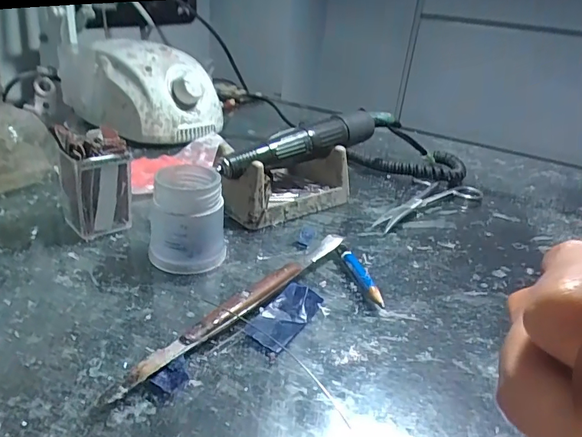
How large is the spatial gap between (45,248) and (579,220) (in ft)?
1.329

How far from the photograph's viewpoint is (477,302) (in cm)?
26.4

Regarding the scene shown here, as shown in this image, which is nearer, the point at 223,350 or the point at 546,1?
the point at 223,350

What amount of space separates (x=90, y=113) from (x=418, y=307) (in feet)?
1.190

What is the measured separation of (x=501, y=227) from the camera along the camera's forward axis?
0.358 metres

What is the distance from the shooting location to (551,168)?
1.669ft

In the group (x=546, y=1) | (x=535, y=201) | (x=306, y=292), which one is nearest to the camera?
(x=306, y=292)

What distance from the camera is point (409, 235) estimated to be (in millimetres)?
330

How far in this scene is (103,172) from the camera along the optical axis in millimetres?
270

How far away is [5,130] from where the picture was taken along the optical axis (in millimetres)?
319

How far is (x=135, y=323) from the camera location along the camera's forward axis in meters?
0.218

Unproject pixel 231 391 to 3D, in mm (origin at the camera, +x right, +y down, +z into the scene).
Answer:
(-25, 72, 189)

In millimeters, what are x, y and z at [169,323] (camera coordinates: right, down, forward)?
(-58, 51, 220)

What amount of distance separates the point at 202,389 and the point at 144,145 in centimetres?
29.6

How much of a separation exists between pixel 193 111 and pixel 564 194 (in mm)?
369

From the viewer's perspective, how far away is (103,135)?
0.274m

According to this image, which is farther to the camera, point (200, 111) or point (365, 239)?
point (200, 111)

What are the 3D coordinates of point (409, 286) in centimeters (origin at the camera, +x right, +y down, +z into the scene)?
(7.0, 4.0, 27.1)

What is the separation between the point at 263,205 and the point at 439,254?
4.88 inches

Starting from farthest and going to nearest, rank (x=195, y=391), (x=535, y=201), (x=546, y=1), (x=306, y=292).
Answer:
1. (x=546, y=1)
2. (x=535, y=201)
3. (x=306, y=292)
4. (x=195, y=391)

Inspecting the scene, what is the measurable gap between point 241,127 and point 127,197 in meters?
0.310

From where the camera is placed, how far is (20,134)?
0.328 meters
